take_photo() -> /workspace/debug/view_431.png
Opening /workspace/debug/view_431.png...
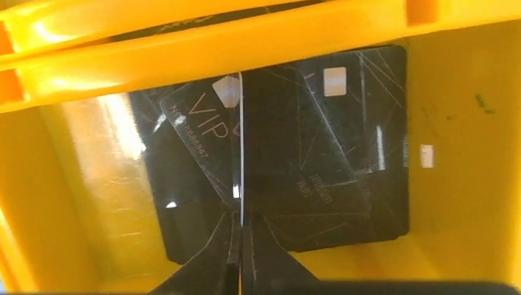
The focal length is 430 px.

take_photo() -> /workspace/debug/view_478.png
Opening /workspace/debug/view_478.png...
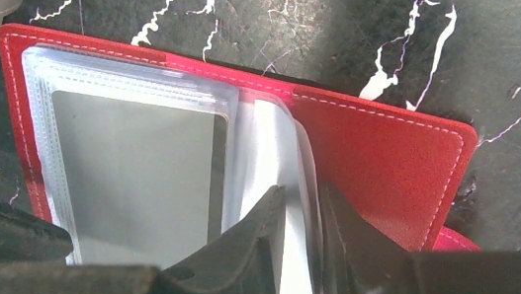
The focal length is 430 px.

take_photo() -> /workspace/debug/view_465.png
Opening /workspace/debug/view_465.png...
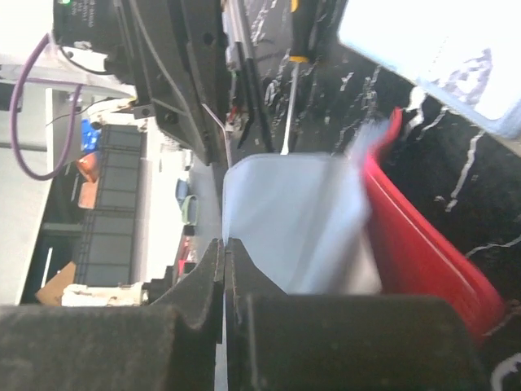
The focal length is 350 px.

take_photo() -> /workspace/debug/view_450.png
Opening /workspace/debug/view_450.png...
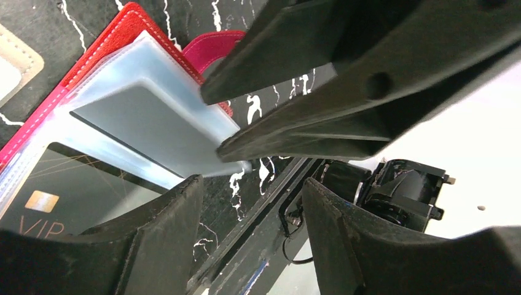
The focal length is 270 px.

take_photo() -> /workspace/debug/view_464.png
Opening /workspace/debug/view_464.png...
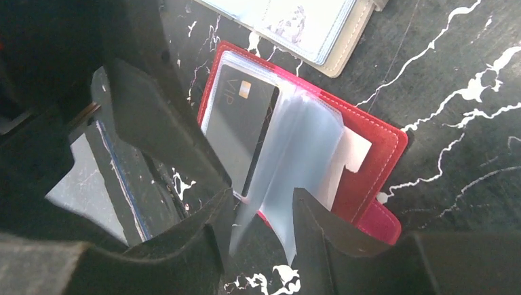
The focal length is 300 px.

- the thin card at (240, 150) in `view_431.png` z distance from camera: 175 mm.
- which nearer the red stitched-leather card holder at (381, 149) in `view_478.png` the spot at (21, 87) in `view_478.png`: The red stitched-leather card holder at (381, 149) in `view_478.png`.
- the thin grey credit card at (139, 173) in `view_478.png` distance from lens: 149 mm.
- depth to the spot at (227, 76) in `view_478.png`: 140 mm.
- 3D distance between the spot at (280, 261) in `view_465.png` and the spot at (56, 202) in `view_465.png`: 3140 mm.
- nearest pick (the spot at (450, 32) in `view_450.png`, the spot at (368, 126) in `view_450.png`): The spot at (450, 32) in `view_450.png`.
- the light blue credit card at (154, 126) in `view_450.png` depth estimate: 143 mm.
